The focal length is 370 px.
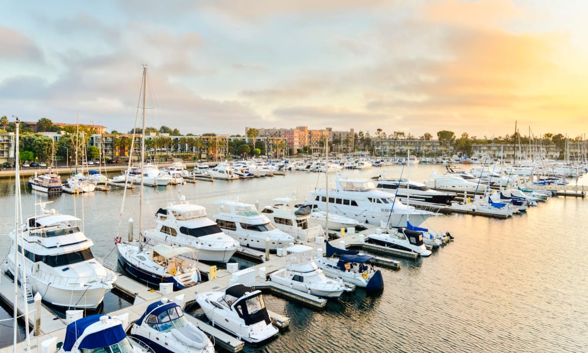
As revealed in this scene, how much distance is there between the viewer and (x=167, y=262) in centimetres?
2125

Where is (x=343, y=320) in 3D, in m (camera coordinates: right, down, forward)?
(2.39, 7.02, 18.05)

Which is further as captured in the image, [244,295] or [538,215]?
[538,215]

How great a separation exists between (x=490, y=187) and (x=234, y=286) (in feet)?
215

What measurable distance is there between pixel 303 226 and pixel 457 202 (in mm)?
28759

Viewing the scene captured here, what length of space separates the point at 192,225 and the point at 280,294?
8449 mm

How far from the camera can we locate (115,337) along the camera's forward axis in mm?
12234

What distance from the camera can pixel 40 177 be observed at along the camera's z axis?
62.1m

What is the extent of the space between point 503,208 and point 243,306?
39.3 metres

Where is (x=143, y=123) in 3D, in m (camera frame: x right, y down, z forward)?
(-9.99, -3.54, 24.70)

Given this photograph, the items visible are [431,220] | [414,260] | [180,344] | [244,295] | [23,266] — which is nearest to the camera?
[23,266]

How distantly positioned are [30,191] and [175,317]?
198 ft

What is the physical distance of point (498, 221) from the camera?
41656 mm

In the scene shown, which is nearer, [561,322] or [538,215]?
[561,322]

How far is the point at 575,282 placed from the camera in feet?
76.9

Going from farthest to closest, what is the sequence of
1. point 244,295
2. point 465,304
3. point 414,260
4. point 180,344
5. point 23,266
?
1. point 414,260
2. point 465,304
3. point 244,295
4. point 180,344
5. point 23,266

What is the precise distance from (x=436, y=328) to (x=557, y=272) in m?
13.7

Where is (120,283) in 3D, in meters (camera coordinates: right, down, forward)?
(-9.54, 5.88, 20.47)

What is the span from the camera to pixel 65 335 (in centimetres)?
1342

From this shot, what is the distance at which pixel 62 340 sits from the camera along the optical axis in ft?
47.8

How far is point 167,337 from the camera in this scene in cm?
1401

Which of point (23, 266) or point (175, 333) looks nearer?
point (23, 266)

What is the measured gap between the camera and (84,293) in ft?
57.5
